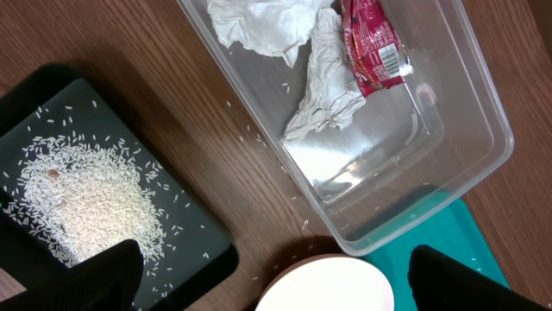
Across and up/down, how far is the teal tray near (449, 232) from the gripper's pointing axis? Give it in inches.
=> right by 9.3 inches, then down by 7.4 inches
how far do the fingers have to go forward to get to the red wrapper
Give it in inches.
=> 9.1 inches
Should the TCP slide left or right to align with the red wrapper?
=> right
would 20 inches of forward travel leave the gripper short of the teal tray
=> nope
